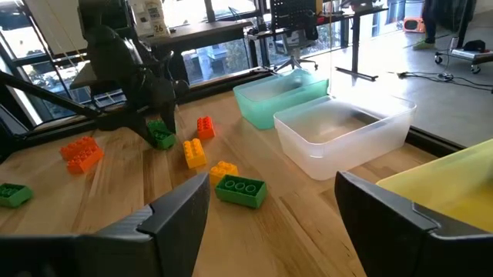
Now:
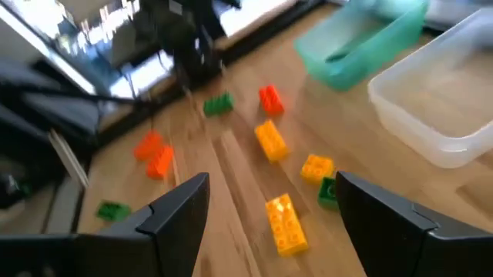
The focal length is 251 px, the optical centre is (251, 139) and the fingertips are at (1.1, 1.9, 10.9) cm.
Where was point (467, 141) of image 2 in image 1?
[322, 147]
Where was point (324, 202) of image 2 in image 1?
[219, 191]
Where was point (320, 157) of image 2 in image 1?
[228, 163]
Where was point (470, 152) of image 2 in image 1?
[326, 160]
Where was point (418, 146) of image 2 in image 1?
[300, 161]
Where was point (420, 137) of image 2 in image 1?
[299, 149]
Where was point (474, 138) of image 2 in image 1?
[327, 145]
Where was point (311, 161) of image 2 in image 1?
[220, 164]
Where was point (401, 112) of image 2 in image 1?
[289, 130]
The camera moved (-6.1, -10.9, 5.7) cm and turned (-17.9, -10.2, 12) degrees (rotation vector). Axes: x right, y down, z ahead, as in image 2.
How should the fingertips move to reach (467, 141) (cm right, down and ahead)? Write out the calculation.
Same point in image 1: (322, 147)
Lens distortion: small
With the camera's turn undone = (322, 147) rotated by (17.9, 10.2, -12) degrees = (370, 42)
Disparity in y = 42 - 141 = -99 px
Pixels from centre = 42 - 139 = -97 px
Depth = (focal length · move down - pixels from centre · move ahead) / disparity = (251 · (-10.9) - (-97) · 5.7) / (-99) = (-2735.9 - (-552.9)) / (-99) = -2183 / (-99) = 22.1 cm
Right of the camera ≈ 19.3 cm
Down from the camera ≈ 0.2 cm
Offset = (right, down, depth) - fingertips = (19.3, 0.2, 22.1) - (1.1, 1.9, 10.9) = (18.2, -1.7, 11.2) cm
Is that point where the fingertips would close? no
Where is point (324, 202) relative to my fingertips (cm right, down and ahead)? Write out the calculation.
Same point in image 1: (219, 191)
Lens distortion: small
With the camera's turn undone = (219, 191) rotated by (17.9, 10.2, -12) degrees = (267, 113)
Disparity in y = 113 - 202 = -89 px
Pixels from centre = 113 - 139 = -26 px
Depth = (focal length · move down - pixels from centre · move ahead) / disparity = (251 · (-10.9) - (-26) · 5.7) / (-89) = (-2735.9 - (-148.2)) / (-89) = -2587.7 / (-89) = 29.1 cm
Right of the camera = (x - centre x) · depth / focal length = (324 - 251) · 29.1 / 251 = 8.5 cm
Down from the camera = (y - centre y) · depth / focal length = (202 - 139) · 29.1 / 251 = 7.3 cm
Offset = (right, down, depth) - fingertips = (8.5, 7.3, 29.1) - (1.1, 1.9, 10.9) = (7.4, 5.4, 18.2) cm
Is that point where the fingertips would close? no
